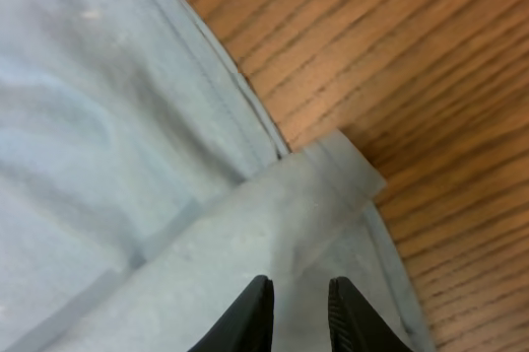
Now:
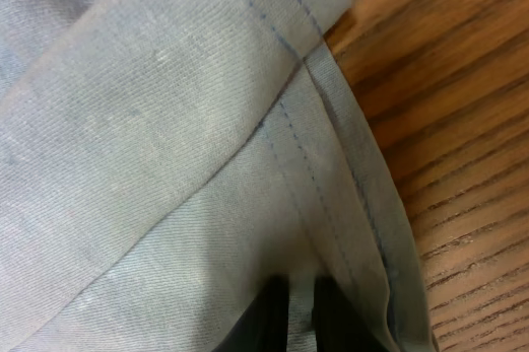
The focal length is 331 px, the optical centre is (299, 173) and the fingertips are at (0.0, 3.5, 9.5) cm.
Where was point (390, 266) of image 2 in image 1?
[410, 332]
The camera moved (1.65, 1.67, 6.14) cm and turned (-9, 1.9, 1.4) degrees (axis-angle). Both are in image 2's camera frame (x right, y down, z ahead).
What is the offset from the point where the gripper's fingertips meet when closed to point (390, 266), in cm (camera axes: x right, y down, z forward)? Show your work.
In image 1: (410, 332)
Lens distortion: small
Without the rotation = (410, 332) rotated by (9, -1.9, -1.4) degrees = (395, 268)
Shift in x = 395 − 390 = 5 px, too small to triangulate
Estimated depth ≈ 8.9 cm
Right of the camera = (x − centre x) × depth / focal length = (390 − 299) × 8.9 / 331 = 2.4 cm
Down from the camera = (y − centre y) × depth / focal length = (266 − 173) × 8.9 / 331 = 2.5 cm
Offset = (right, down, depth) − fingertips = (2.4, 2.5, 8.9) − (0.0, 3.5, 9.5) = (2.4, -1.0, -0.6) cm
Would the fingertips close on that exact spot? maybe
